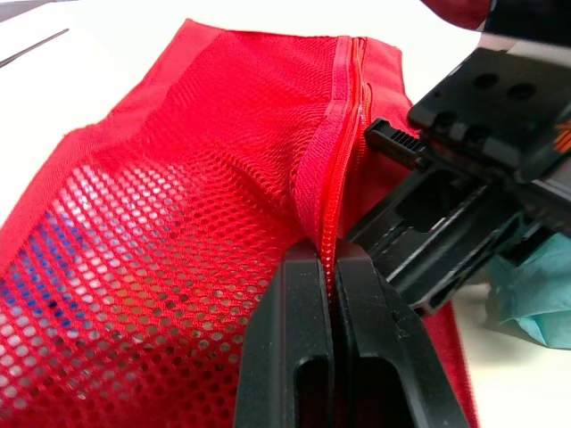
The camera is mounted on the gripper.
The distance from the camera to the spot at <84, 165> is one hundred forty-three millimetres.
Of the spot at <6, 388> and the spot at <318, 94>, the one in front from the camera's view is the spot at <6, 388>.
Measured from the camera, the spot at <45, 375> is ninety-three millimetres away.
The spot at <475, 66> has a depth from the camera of one hundred two millimetres.
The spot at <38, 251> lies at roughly one hundred fifteen millimetres from the camera.
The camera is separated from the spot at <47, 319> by one hundred one millimetres.
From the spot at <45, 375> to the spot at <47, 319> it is sixteen millimetres.
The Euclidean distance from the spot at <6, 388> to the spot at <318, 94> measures one hundred fifty-eight millimetres.
